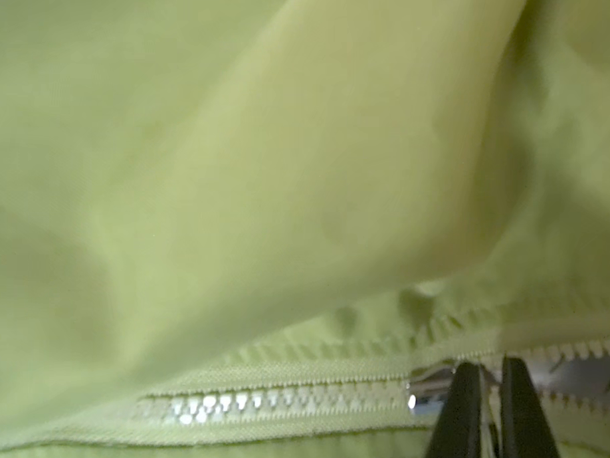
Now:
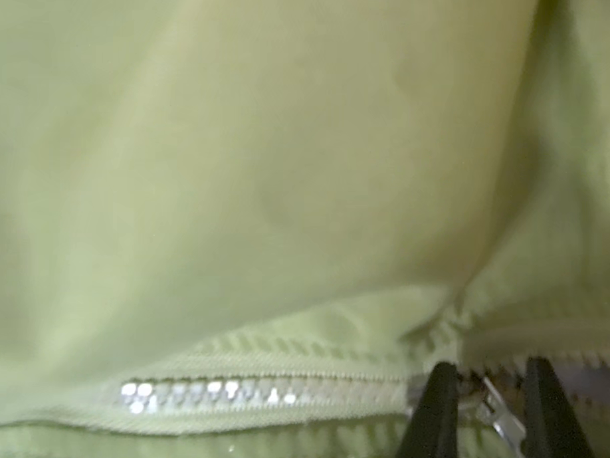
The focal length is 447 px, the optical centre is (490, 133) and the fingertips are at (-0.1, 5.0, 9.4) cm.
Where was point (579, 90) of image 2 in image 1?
[559, 126]
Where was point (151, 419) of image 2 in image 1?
[168, 430]
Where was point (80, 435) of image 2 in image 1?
[96, 451]
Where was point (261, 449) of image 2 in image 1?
out of view
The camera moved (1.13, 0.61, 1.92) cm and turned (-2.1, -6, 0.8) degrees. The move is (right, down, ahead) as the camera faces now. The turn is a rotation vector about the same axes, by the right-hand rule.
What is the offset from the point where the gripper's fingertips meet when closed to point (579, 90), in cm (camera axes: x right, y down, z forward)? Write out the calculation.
Same point in image 1: (559, 126)
Lens distortion: small
With the camera's turn undone = (559, 126) rotated by (2.1, 6, -0.8) degrees = (608, 108)
Disparity in x = 608 - 579 = 29 px
Pixels from centre = 608 - 490 = 118 px
Depth = (focal length × move right - pixels from centre × move ahead) / disparity = (447 × 1.13 - 118 × 1.92) / 29 = (505.11 - 226.56) / 29 = 278.55 / 29 = 9.6 cm
Right of the camera = (x - centre x) × depth / focal length = (579 - 490) × 9.6 / 447 = 1.9 cm
Down from the camera = (y - centre y) × depth / focal length = (90 - 133) × 9.6 / 447 = -0.9 cm
From the fingertips = (right, down, depth) - fingertips = (1.9, -0.9, 9.6) - (-0.1, 5.0, 9.4) = (2.0, -5.9, 0.2) cm
Would the fingertips close on that exact spot? no
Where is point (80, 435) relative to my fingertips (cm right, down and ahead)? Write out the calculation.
Same point in image 1: (96, 451)
Lens distortion: small
With the camera's turn undone = (96, 451) rotated by (2.1, 6, -0.8) degrees = (184, 408)
Disparity in x = 184 - 80 = 104 px
Pixels from centre = 184 - 490 = -306 px
Depth = (focal length × move right - pixels from centre × move ahead) / disparity = (447 × 1.13 - (-306) × 1.92) / 104 = (505.11 - (-587.52)) / 104 = 1092.63 / 104 = 10.5 cm
Right of the camera ≈ -9.7 cm
Down from the camera ≈ 6.7 cm
From the fingertips = (right, down, depth) - fingertips = (-9.7, 6.7, 10.5) - (-0.1, 5.0, 9.4) = (-9.6, 1.7, 1.1) cm
Would the fingertips close on that exact spot? no
